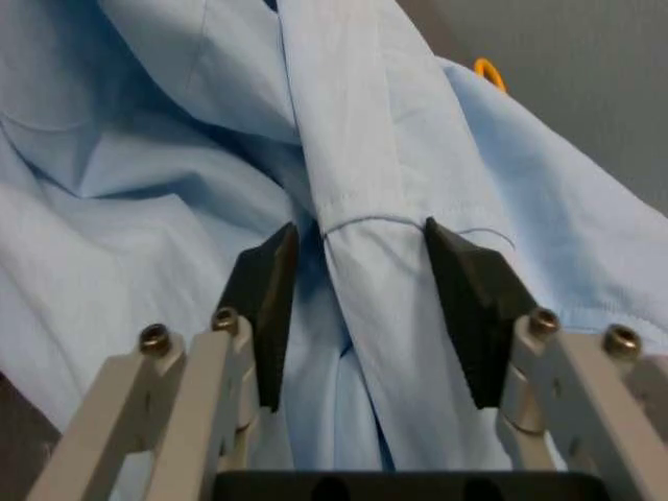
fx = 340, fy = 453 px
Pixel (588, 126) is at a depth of 0.442 m.
